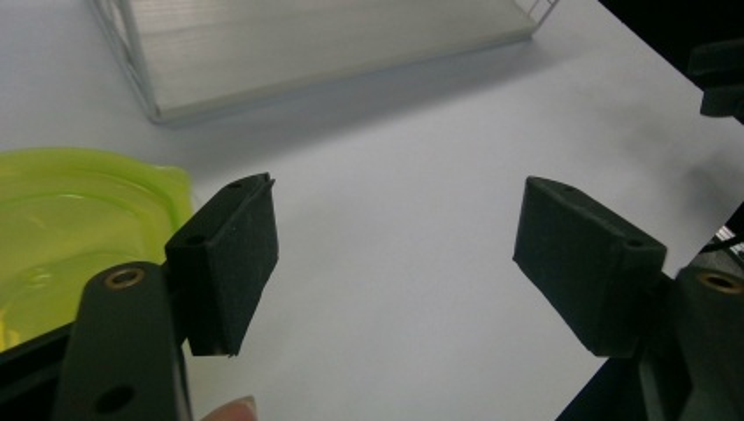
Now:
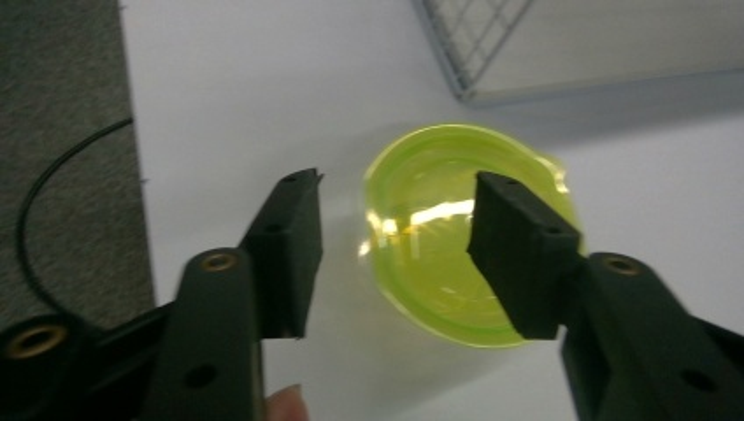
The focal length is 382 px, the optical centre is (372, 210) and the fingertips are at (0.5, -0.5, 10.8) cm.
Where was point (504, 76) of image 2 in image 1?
[193, 87]
